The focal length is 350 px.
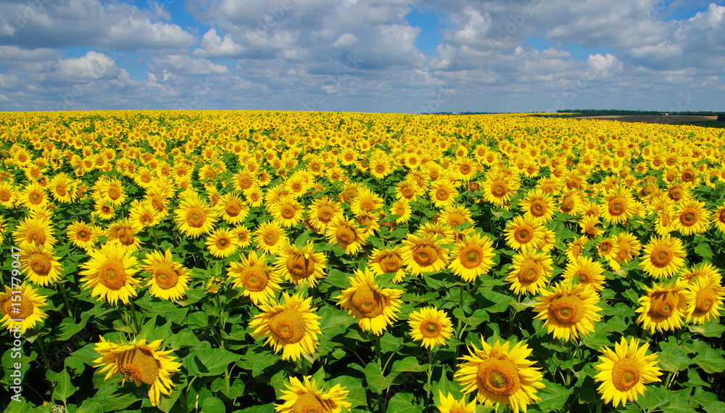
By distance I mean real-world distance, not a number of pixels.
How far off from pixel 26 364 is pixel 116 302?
111 cm

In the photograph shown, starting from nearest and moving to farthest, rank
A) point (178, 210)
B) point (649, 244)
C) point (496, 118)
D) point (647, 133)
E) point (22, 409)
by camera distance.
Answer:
1. point (22, 409)
2. point (649, 244)
3. point (178, 210)
4. point (647, 133)
5. point (496, 118)

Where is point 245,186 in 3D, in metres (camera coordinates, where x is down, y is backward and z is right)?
(-0.42, -7.58, -2.53)

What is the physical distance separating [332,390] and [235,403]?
6.09 feet

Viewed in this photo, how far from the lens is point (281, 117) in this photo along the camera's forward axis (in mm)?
31547

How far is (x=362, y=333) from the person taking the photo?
324cm

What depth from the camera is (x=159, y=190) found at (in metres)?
5.89

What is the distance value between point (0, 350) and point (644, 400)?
658cm

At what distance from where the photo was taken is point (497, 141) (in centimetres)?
1733

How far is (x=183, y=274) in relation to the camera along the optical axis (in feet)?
12.1

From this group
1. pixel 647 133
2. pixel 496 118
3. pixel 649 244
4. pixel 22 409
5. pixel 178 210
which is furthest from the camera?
pixel 496 118

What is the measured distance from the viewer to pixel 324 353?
10.3 feet

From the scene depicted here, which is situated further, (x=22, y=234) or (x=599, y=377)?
(x=22, y=234)

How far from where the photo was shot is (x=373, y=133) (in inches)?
748

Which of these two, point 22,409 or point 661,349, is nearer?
point 22,409

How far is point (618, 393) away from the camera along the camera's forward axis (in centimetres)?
275

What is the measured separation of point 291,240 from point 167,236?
198 cm

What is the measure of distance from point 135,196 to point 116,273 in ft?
22.8

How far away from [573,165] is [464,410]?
949 centimetres

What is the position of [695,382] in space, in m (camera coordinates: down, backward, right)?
(1.75, -3.50, 3.32)

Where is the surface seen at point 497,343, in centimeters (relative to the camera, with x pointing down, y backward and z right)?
(89, -229, 88)

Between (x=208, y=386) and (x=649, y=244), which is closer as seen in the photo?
(x=208, y=386)

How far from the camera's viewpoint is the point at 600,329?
10.8 ft
